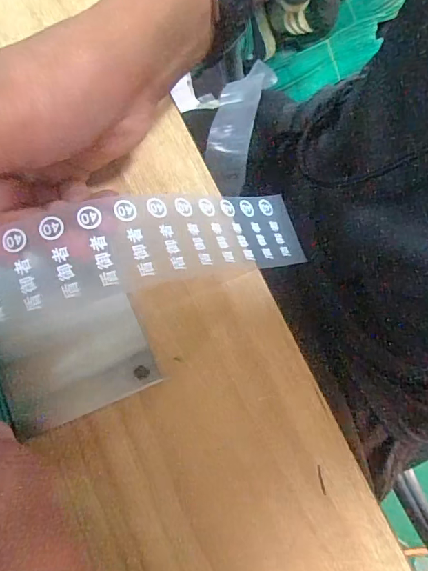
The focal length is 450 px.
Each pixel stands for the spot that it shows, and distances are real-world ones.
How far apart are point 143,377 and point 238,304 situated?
0.06 metres

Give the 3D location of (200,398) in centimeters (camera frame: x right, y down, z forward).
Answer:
(-0.7, 5.6, 22.1)

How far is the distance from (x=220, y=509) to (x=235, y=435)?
0.113 ft

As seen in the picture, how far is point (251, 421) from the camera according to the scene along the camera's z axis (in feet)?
0.73

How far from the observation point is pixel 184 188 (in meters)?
0.24

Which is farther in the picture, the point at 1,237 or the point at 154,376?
the point at 154,376

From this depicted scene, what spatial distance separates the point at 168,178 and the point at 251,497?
6.55 inches

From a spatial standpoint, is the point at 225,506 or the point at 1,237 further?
the point at 225,506

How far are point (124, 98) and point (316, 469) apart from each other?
189 millimetres

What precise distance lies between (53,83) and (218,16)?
9.3cm

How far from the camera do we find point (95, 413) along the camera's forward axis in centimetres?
21.1

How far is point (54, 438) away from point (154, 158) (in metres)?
0.15

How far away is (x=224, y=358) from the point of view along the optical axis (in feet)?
0.74

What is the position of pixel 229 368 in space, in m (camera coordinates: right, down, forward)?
(0.007, 0.041, 0.226)

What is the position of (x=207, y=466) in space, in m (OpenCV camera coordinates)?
(-0.003, 0.087, 0.218)

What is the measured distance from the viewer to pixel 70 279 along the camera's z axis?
18.1 cm

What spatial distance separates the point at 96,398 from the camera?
0.21 meters

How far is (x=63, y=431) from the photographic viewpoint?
0.20 metres

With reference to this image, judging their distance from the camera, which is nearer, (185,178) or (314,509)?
(314,509)

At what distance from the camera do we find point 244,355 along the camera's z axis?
0.23m

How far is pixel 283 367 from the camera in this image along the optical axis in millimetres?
226
